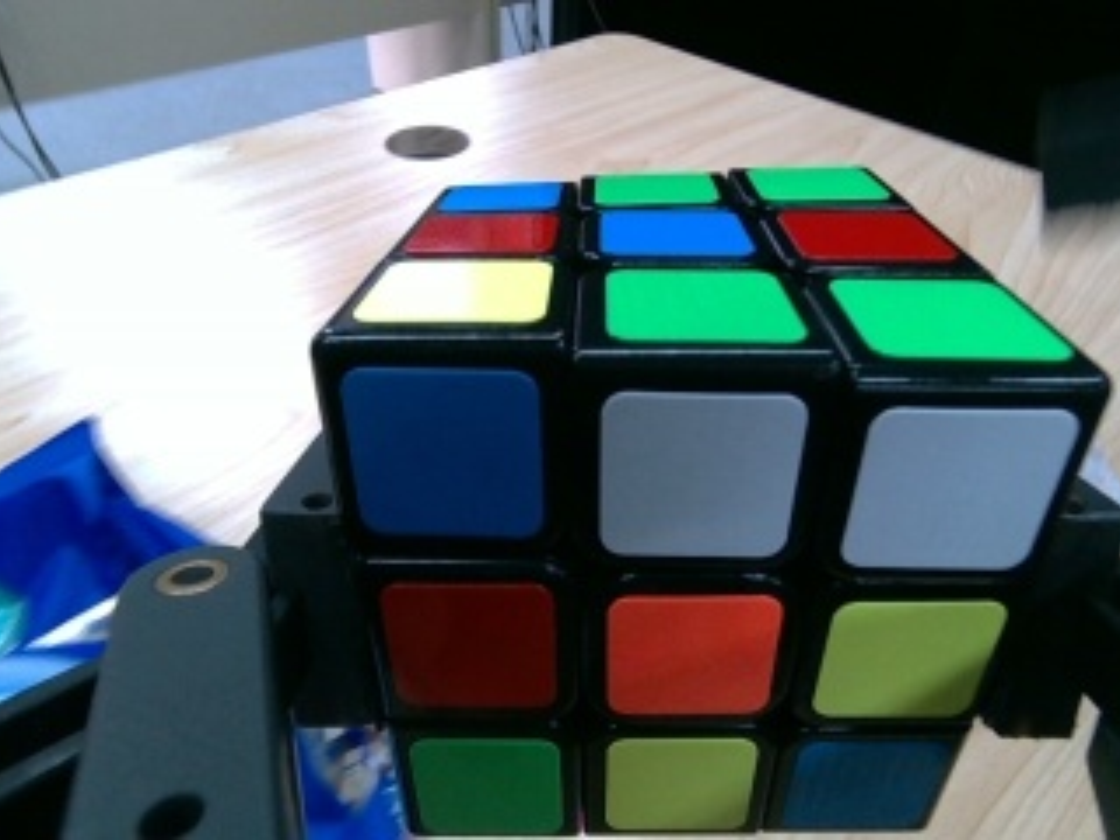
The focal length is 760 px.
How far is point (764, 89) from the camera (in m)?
0.527
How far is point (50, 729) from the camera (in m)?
0.067
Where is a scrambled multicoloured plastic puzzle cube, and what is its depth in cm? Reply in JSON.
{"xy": [712, 418], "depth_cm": 6.1}
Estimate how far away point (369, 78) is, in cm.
217.0
